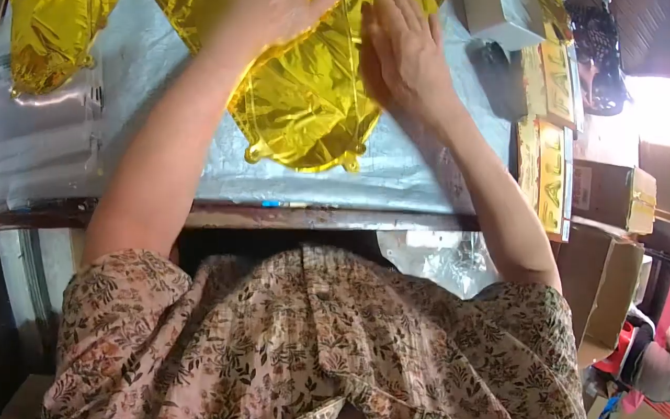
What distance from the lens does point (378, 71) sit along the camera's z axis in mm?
337

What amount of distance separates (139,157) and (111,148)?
0.098 metres

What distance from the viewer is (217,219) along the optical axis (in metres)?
0.315

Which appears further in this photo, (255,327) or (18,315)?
(18,315)

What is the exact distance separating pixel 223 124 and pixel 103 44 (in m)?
0.180

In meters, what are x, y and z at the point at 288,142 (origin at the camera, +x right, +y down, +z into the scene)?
(-0.047, -0.071, 0.336)

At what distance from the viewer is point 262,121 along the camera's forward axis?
1.075 feet

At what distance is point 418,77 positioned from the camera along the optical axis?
29.9 cm

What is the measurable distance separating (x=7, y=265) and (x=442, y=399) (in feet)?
4.108

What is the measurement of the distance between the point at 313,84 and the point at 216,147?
0.411 ft

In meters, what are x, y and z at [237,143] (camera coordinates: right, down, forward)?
(-0.099, -0.070, 0.322)

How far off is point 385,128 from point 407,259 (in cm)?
82.2

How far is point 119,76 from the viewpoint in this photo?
0.896ft

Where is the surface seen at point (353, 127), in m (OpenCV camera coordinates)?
(0.023, -0.091, 0.354)

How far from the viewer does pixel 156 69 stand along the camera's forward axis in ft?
0.935

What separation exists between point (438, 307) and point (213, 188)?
10.92 inches

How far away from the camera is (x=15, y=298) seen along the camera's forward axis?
0.653 m

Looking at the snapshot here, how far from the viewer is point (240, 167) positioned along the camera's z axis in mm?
326

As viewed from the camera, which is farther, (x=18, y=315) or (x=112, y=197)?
(x=18, y=315)

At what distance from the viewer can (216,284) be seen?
337 millimetres
